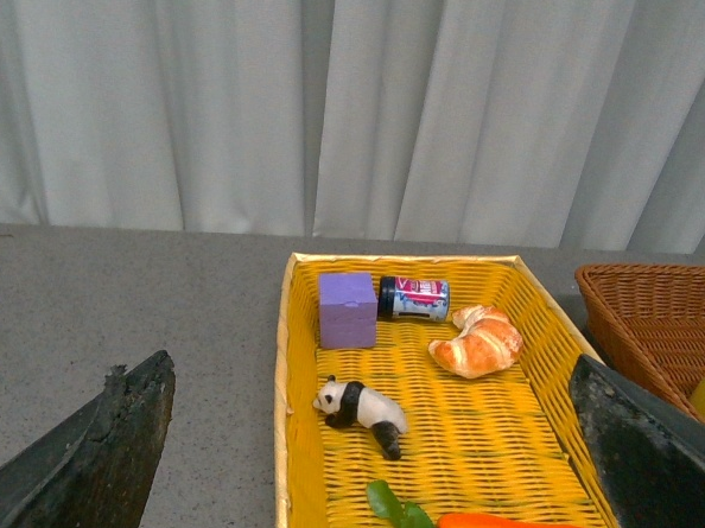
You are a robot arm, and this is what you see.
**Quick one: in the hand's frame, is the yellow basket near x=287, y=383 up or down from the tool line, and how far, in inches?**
down 7.7

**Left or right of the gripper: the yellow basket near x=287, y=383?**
left

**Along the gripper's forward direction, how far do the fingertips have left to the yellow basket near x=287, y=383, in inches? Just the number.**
8.4

